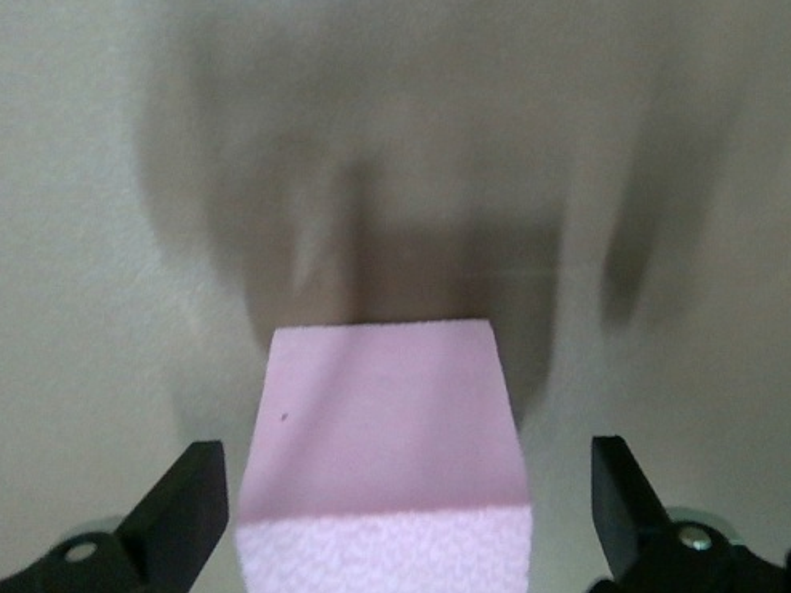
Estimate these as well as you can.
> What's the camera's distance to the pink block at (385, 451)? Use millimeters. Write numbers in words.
one hundred twenty-seven millimetres
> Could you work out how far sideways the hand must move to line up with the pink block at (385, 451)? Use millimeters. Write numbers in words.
left: three millimetres
